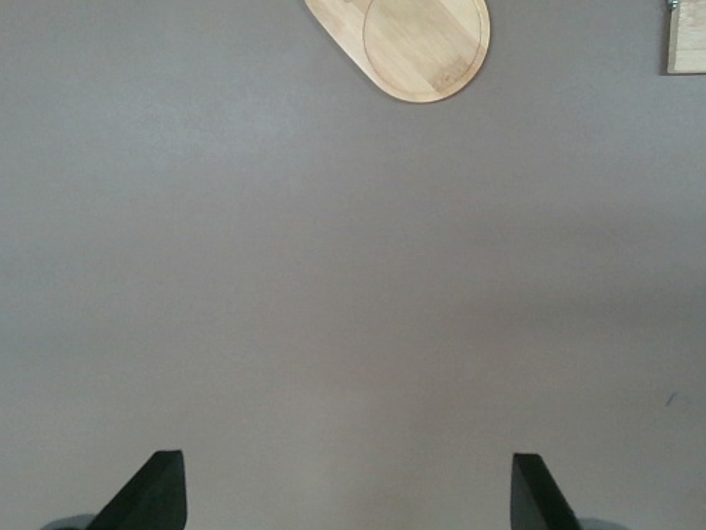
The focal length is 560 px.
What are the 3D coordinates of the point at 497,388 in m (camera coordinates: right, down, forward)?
(0.168, 0.144, 0.633)

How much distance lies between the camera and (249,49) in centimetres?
59.1

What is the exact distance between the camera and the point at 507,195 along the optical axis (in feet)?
1.943

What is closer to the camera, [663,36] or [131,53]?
[663,36]

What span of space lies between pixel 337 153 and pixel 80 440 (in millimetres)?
474

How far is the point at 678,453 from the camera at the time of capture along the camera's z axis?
626mm

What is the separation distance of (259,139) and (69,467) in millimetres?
476

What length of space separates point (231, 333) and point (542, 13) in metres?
0.482

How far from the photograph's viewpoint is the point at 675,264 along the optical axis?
58.8 cm

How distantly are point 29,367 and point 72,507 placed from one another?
19.2 cm

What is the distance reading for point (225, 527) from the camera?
0.702 meters

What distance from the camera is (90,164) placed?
0.631 m

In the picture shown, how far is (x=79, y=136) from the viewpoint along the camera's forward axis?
2.056 ft

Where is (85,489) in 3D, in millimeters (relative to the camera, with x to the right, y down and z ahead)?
(-338, 284, 710)

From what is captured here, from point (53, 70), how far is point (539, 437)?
0.682m

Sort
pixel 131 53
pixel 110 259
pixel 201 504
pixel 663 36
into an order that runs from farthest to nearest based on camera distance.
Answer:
pixel 201 504
pixel 110 259
pixel 131 53
pixel 663 36

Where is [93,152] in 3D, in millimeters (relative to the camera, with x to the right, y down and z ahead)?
(-285, -124, 628)

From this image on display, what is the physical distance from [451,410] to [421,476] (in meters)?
0.093

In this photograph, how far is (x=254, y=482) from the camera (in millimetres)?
686

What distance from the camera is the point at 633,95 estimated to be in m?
0.561

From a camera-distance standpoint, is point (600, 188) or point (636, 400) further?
point (636, 400)

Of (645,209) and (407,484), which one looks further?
(407,484)

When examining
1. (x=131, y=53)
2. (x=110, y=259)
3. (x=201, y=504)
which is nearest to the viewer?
(x=131, y=53)
